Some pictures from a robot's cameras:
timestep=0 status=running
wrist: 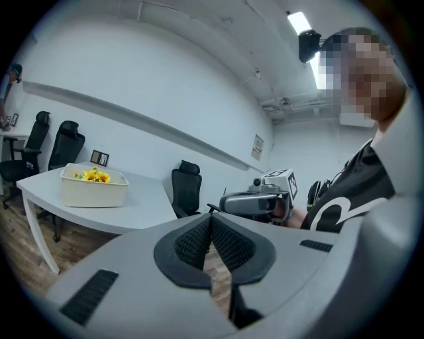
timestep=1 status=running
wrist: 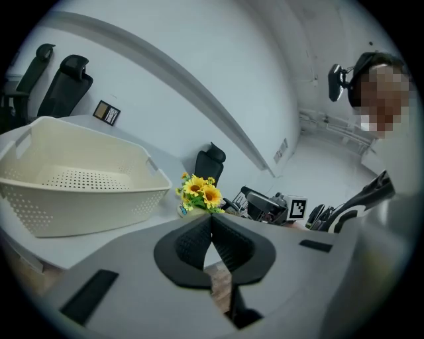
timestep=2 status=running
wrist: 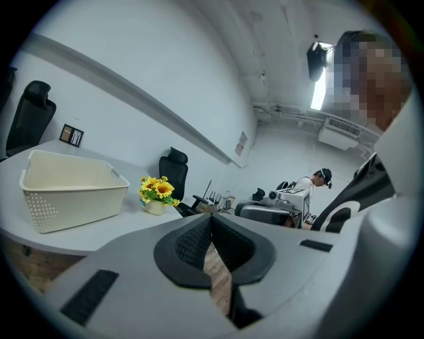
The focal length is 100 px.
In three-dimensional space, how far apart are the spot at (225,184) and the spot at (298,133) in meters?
2.50 meters.
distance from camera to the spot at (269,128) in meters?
2.67 meters.
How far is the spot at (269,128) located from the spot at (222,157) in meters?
1.90 meters.
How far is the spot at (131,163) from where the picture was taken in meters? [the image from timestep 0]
1.05 meters.
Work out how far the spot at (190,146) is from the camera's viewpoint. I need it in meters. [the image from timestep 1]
1.08 meters.
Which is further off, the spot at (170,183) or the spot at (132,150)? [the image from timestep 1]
The spot at (132,150).
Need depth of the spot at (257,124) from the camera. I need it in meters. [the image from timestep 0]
2.08 meters.
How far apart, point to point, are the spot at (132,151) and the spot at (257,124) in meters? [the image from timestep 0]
2.43 meters.
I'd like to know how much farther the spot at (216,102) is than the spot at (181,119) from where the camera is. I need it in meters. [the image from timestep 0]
0.25 meters.
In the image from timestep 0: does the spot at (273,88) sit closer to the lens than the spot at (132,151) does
No.
